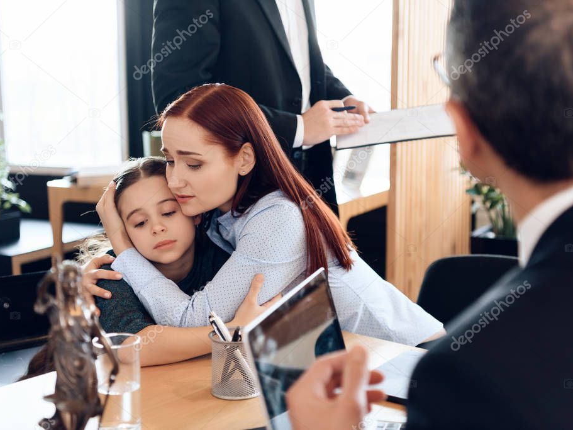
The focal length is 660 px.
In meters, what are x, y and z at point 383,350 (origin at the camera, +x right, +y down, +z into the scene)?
(0.18, 0.25, 1.21)

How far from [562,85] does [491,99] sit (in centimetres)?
6

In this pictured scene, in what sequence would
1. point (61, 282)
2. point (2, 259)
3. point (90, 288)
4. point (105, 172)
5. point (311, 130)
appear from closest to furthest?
point (61, 282) < point (90, 288) < point (311, 130) < point (2, 259) < point (105, 172)

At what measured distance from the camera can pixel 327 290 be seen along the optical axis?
92 centimetres

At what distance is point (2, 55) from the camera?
4300 millimetres

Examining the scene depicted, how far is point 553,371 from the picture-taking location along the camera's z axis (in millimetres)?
528

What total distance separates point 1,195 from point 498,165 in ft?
9.51

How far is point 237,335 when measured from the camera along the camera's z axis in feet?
3.47

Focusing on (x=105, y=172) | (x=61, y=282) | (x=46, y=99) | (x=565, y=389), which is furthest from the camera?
(x=46, y=99)

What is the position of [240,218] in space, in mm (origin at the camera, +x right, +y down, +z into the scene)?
(-102, 7, 1466)

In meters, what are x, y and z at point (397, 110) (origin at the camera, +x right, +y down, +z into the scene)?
(0.27, -0.26, 1.62)

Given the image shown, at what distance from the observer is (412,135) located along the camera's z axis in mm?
1592

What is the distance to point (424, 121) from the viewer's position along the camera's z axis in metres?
1.63

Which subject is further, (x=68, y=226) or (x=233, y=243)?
(x=68, y=226)

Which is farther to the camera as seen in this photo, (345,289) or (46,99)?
(46,99)

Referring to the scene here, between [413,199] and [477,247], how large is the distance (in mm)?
580

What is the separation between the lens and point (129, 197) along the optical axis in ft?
4.78

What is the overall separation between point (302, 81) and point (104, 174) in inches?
65.2

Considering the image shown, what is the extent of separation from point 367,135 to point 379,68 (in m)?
2.09

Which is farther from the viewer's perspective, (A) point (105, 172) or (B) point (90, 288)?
(A) point (105, 172)

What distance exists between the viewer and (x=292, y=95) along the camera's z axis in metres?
1.99

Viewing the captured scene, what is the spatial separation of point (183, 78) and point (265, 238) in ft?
1.99

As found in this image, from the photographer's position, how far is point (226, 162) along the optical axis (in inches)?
57.0
